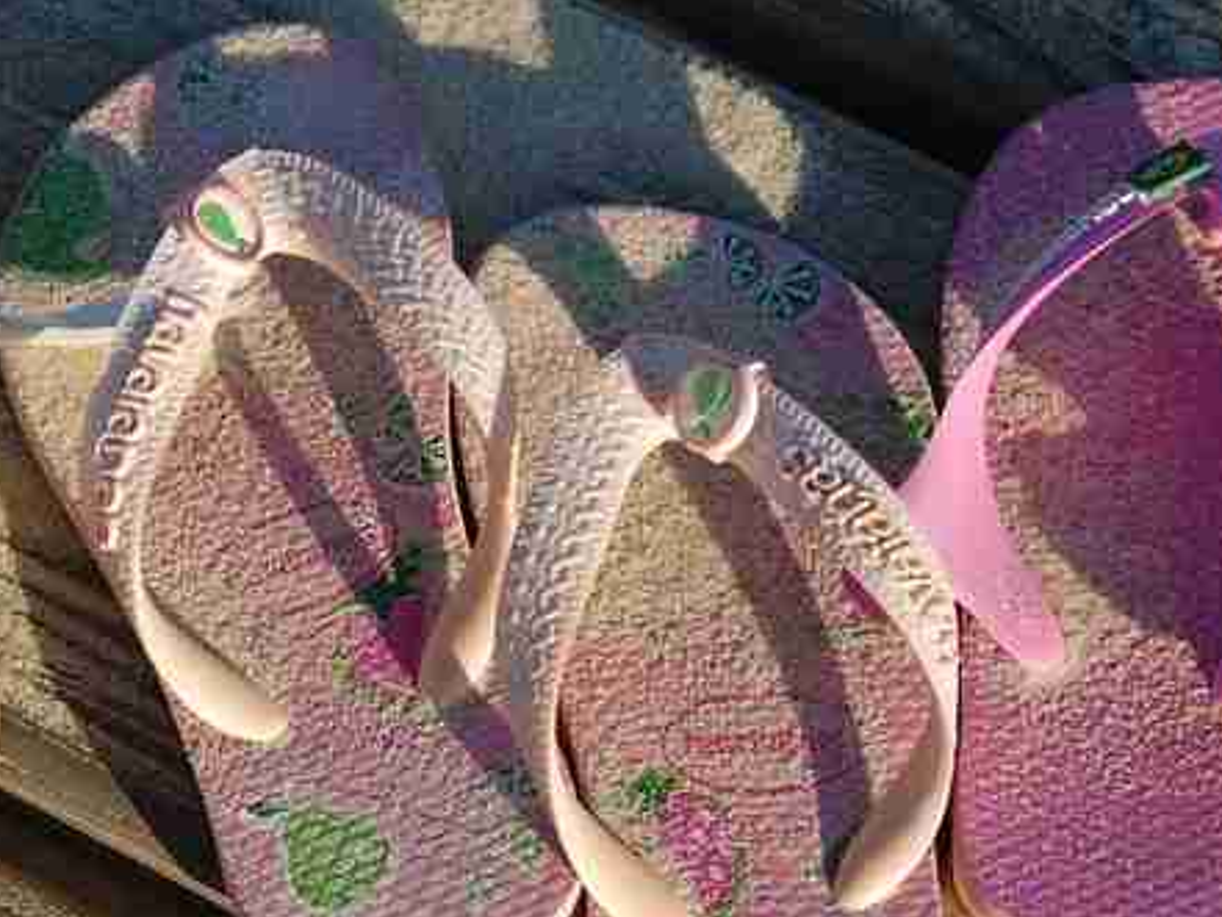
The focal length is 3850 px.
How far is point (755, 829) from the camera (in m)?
0.701
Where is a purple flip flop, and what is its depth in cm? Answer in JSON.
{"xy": [1143, 516], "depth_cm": 72.4}
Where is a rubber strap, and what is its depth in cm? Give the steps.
Position in the image: (810, 505)
Opposite edges: (644, 333), (843, 907)
Apparent size = √((843 − 644)² + (907 − 333)²) = 608 px
Real size ≈ 10.6 cm
Distance from the camera = focal length × real size ÷ apparent size = 3850 × 10.6 ÷ 608 = 67.1 cm
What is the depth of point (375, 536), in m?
0.725
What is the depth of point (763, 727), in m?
0.712
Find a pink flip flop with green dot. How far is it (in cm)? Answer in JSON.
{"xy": [732, 710], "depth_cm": 71.4}
